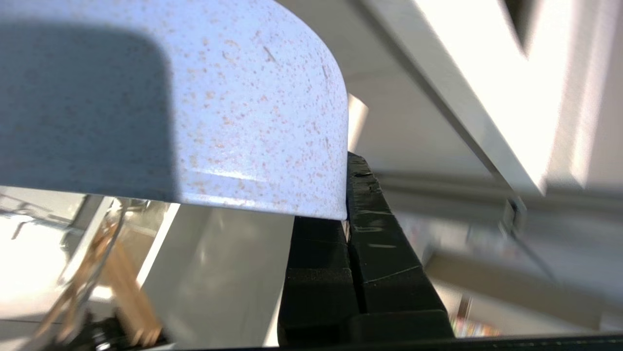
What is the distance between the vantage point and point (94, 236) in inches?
12.69

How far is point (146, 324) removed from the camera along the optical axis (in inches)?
11.77

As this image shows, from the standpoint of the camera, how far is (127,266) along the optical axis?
34.3cm

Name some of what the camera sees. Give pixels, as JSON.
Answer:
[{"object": "speckled bowl", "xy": [194, 107]}]

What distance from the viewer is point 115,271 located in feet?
1.098
